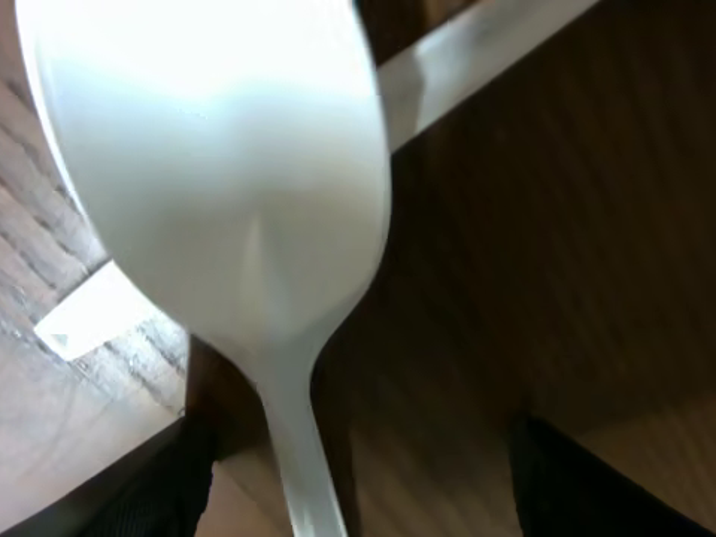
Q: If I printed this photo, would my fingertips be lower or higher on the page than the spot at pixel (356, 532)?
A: Higher.
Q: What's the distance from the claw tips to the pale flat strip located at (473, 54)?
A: Approximately 7.2 cm.
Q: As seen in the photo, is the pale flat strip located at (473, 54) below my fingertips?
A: No.
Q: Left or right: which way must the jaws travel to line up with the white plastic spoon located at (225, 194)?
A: Left.
